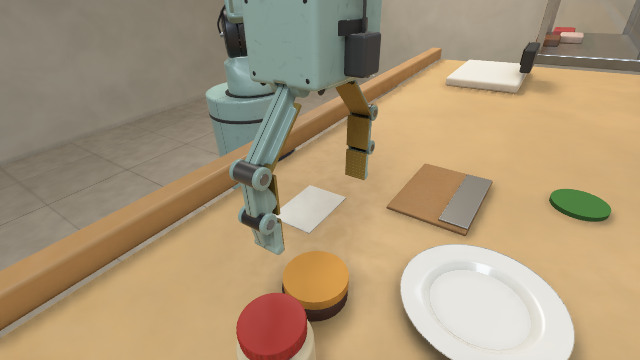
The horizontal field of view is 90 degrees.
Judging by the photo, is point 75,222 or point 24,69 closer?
point 75,222

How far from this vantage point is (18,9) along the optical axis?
275.7cm

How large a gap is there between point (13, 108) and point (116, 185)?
1382 mm

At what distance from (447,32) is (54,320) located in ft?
14.451

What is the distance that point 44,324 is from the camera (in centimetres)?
47.0

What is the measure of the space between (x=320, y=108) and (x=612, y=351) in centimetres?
86.3

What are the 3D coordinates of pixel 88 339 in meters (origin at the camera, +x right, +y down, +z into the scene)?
(-0.321, 0.221, 0.447)

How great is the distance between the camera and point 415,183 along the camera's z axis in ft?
2.419

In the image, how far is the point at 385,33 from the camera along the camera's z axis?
170.06 inches

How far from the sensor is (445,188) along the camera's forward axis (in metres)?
0.715

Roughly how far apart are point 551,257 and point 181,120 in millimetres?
3874

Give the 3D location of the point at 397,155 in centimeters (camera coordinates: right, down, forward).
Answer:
(21.1, -6.7, 87.5)

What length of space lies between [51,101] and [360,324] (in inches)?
152.72

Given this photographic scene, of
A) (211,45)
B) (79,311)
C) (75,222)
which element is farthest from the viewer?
(211,45)

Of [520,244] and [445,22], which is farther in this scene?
[445,22]

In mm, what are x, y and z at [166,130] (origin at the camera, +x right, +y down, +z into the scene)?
(-1671, -539, 3505)

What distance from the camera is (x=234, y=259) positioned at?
0.566m

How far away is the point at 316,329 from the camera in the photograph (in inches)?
17.56

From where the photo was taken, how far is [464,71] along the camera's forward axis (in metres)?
1.453

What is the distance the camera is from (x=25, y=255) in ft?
6.257

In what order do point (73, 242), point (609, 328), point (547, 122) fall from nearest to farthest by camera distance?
point (609, 328) → point (73, 242) → point (547, 122)

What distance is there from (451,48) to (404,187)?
12.737 feet

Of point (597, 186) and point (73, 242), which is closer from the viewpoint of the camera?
point (73, 242)
